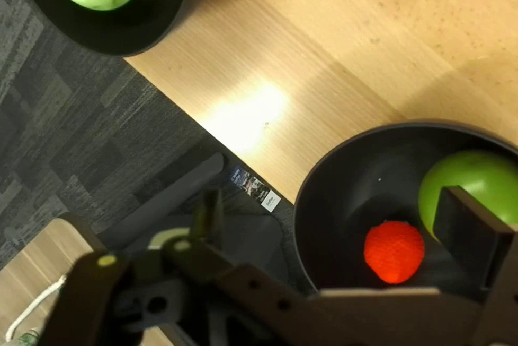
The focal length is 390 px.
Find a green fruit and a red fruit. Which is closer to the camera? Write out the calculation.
Green fruit: at (479, 170), depth ≈ 21.6 cm
Red fruit: at (394, 240), depth ≈ 29.0 cm
Compare the depths: 21.6 < 29.0
Closer: green fruit
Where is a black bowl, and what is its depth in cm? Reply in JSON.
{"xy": [359, 191], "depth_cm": 30.1}
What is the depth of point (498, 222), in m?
0.129
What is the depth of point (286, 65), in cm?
29.2
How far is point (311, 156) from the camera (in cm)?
31.8
